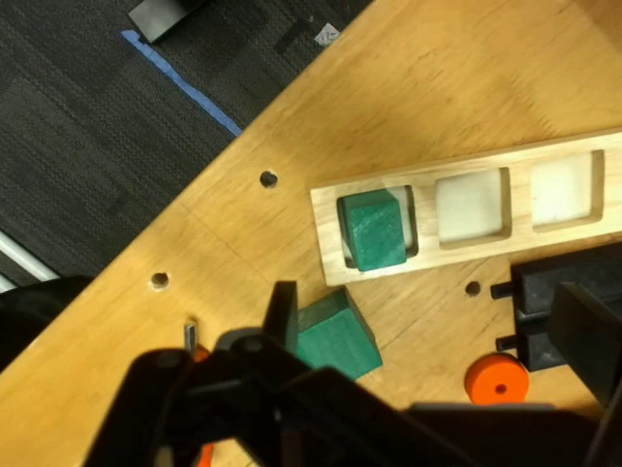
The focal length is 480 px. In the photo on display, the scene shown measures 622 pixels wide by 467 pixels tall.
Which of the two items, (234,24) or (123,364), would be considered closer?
(123,364)

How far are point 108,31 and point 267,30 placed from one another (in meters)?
0.33

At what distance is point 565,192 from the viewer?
25.2cm

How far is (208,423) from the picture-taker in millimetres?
112

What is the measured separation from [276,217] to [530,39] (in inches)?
6.11

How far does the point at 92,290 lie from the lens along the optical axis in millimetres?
260

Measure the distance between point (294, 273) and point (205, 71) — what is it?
911 mm

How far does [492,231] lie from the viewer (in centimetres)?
25.5

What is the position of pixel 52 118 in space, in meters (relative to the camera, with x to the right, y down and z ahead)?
(-0.567, -0.253, 1.082)

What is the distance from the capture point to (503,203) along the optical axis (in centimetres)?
25.0

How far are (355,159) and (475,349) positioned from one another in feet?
0.45

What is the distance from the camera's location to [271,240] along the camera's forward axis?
25.5 cm

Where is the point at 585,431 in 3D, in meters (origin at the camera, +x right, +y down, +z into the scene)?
(0.051, 0.037, 0.086)

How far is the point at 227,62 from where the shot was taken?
1.06 m

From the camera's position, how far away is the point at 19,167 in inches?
43.74

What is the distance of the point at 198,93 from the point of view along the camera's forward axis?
1.07m

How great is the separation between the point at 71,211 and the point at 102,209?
0.07 m

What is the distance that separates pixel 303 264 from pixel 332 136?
2.76 inches

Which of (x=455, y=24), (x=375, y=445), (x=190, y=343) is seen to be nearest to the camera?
(x=375, y=445)

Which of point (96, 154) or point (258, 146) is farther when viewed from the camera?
point (96, 154)

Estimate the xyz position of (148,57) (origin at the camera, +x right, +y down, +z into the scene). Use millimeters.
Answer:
(-350, -379, 1049)

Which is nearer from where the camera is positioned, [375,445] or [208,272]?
[375,445]

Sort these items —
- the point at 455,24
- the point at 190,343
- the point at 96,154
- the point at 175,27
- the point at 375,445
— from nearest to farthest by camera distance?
the point at 375,445 → the point at 455,24 → the point at 190,343 → the point at 175,27 → the point at 96,154
